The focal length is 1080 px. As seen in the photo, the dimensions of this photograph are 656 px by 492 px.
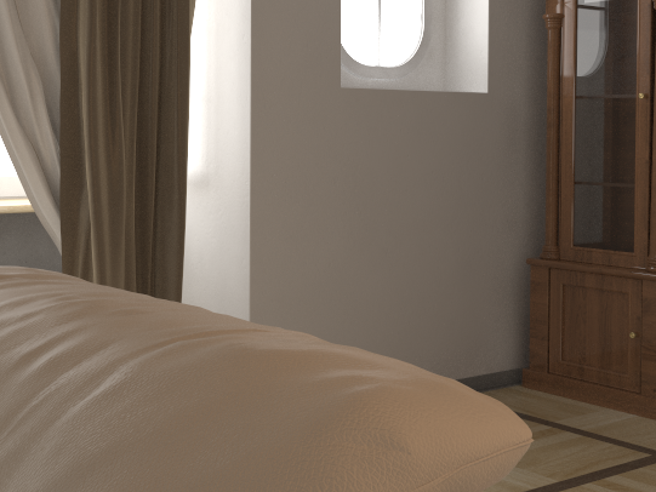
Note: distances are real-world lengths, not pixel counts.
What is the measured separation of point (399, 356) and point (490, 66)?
1270 mm

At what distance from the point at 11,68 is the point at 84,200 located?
1.60 feet

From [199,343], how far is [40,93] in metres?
2.71

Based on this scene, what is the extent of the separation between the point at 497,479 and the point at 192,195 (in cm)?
334

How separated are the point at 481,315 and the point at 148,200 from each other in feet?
5.32

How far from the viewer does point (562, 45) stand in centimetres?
448

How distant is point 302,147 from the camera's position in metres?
3.92

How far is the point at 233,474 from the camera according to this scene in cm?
72

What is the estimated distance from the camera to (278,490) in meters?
0.71

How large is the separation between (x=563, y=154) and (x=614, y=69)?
0.42 m

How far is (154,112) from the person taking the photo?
3636mm

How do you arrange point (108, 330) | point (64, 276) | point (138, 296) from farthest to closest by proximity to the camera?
point (64, 276) → point (138, 296) → point (108, 330)

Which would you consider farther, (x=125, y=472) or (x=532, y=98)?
(x=532, y=98)

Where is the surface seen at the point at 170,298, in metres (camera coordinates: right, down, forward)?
(-0.54, 0.18, 3.70)

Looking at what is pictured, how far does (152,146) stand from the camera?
3.65 metres

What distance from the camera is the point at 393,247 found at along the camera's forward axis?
425 centimetres

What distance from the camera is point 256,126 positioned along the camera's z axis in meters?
3.78

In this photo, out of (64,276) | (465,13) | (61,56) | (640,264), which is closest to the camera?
(64,276)

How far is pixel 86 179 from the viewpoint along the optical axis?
3485mm

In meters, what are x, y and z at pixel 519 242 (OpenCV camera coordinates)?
(0.82, -0.02, 4.71)

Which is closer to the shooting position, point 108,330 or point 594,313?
point 108,330

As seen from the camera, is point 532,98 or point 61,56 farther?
point 532,98

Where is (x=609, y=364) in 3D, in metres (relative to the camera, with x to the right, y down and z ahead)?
(1.11, 0.46, 4.38)
